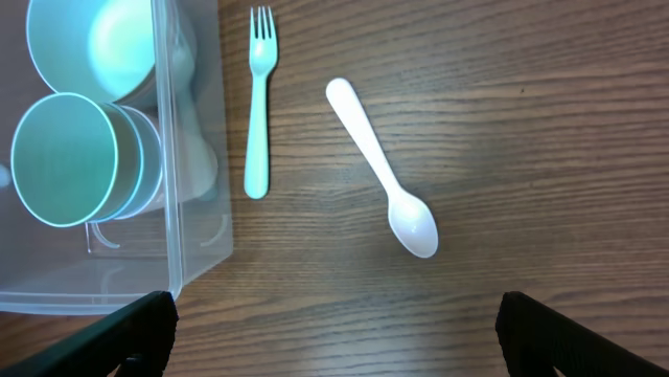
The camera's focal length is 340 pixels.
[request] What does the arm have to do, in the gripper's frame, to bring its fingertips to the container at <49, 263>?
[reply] Left 29.6cm, then down 14.7cm, then forward 21.3cm
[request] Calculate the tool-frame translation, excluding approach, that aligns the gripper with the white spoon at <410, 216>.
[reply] Right 6.1cm, then down 6.0cm
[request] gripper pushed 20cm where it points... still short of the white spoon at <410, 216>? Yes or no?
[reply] No
